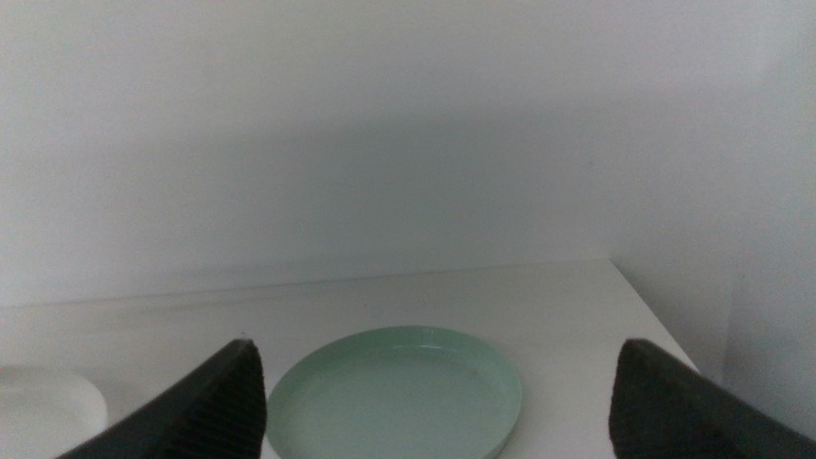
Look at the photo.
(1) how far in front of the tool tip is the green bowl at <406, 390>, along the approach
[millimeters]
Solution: 286
